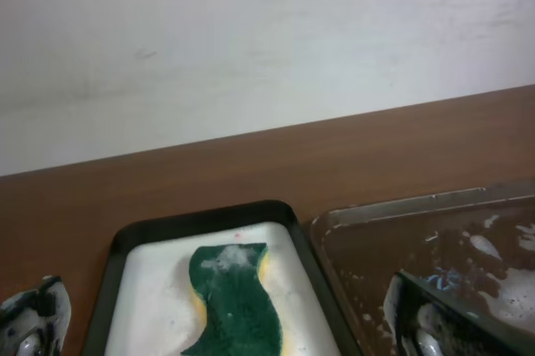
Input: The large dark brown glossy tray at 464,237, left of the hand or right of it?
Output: The large dark brown glossy tray at 464,237? right.
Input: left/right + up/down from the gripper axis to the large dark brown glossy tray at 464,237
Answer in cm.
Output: Move the gripper 23.8 cm to the right and 12.7 cm down.
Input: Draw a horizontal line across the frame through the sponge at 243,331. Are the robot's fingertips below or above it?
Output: The robot's fingertips appear above the sponge at 243,331 in the frame.
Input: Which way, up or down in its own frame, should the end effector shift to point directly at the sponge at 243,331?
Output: To aim directly at the sponge at 243,331, the end effector must shift, in its own frame, down.
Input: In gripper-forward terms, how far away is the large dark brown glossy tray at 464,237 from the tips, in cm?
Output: 19.6 cm or so.
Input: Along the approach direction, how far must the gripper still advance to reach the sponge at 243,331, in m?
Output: The sponge at 243,331 is 0.090 m ahead.
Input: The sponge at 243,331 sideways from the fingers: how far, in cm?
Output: 1.1 cm to the right, roughly.
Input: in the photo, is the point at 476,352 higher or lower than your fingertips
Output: The point at 476,352 is lower in the photo.
